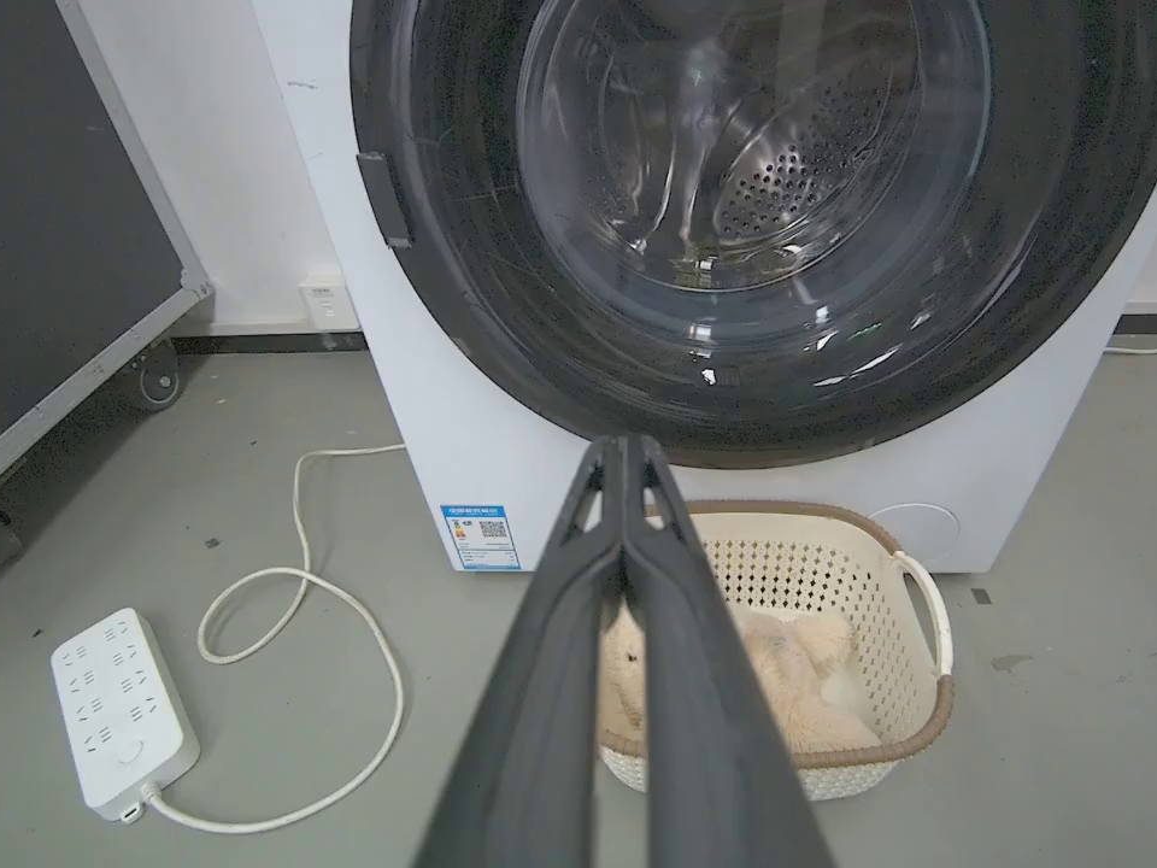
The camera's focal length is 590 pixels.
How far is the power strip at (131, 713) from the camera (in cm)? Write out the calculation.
Real size ≈ 10.9 cm
Edge pixels: (69, 739), (176, 695)
Apparent size = √((176 − 69)² + (739 − 695)²) = 116 px
Distance = focal length × real size ÷ apparent size = 590 × 10.9 ÷ 116 = 55.4 cm
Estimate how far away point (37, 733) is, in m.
0.60
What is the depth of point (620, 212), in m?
0.45
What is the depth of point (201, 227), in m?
1.03
